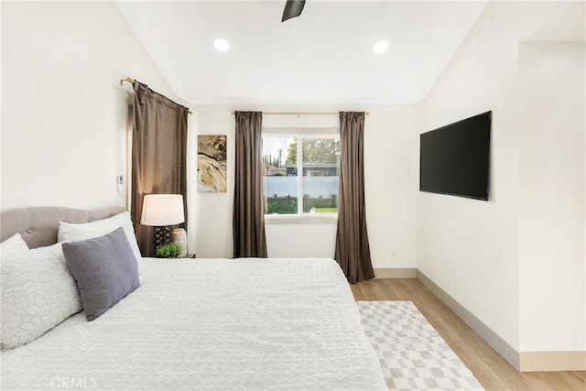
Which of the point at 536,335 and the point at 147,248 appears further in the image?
the point at 147,248

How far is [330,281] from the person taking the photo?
6.02ft

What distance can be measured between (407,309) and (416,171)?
181 centimetres

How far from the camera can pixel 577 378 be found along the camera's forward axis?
1907 mm

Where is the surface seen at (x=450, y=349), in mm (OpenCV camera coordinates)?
(1234, 1209, 2213)

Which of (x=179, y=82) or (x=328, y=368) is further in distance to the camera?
(x=179, y=82)

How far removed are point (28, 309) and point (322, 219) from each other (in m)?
3.09

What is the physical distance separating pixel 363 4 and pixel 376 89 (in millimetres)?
1216

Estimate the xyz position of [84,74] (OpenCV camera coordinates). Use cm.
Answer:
(-151, -88, 204)

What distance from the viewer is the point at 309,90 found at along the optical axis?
350cm

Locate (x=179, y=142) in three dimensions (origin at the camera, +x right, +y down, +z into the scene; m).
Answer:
(-1.35, -0.63, 3.35)

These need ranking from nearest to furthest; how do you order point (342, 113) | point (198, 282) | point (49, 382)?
point (49, 382)
point (198, 282)
point (342, 113)

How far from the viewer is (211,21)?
2.55 m

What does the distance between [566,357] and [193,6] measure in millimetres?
3947

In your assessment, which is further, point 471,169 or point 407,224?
point 407,224

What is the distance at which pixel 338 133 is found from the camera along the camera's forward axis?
12.5ft

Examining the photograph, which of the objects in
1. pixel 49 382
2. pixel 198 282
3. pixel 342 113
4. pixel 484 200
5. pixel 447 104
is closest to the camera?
pixel 49 382

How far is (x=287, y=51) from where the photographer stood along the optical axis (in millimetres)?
2910

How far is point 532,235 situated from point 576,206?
13.7 inches

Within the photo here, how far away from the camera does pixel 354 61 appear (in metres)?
3.04

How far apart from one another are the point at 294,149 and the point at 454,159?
1.98 meters

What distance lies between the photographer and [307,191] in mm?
3969

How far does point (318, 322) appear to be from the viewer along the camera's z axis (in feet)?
4.28
